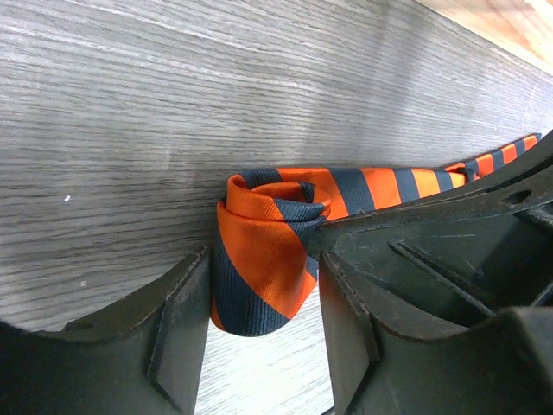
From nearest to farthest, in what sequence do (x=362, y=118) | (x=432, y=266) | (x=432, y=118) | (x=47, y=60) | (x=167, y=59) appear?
(x=47, y=60) → (x=167, y=59) → (x=432, y=266) → (x=362, y=118) → (x=432, y=118)

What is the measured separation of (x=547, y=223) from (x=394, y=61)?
0.383 feet

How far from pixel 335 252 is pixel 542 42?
0.735 ft

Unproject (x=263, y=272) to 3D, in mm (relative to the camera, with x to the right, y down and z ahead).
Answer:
(-5, 24, 136)

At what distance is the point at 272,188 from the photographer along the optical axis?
0.154 metres

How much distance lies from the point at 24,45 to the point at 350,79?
0.441ft

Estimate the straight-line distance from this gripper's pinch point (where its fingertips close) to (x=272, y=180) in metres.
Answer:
0.032

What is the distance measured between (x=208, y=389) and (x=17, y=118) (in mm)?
146

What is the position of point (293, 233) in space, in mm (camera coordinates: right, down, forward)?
(6, 9, 137)

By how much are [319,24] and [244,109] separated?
0.050 metres

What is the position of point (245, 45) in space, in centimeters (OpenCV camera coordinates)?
(-1.1, -5.9, 13.5)

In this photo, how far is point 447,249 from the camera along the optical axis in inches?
5.50

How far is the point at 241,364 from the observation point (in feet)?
0.634

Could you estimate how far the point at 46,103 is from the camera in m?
0.099

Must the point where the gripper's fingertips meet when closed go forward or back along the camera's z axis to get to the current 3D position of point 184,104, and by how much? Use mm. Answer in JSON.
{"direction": "back", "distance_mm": 23}

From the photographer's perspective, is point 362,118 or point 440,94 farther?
point 440,94

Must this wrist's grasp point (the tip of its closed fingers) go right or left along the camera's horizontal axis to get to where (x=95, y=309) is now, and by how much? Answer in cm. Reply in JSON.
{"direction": "left", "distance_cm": 5.8}

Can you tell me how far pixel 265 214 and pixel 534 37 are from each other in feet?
0.749

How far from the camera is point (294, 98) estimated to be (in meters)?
0.160

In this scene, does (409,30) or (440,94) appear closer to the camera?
(409,30)

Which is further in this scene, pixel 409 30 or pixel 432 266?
pixel 409 30

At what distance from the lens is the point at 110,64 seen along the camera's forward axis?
0.350 ft

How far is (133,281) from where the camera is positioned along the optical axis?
0.440 ft

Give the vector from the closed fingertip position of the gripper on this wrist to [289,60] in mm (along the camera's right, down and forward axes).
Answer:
(10, -78, 2)

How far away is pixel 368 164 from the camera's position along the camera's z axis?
8.42 inches

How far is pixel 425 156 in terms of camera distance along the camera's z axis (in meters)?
0.260

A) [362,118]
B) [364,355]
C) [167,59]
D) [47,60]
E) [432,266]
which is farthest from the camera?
[362,118]
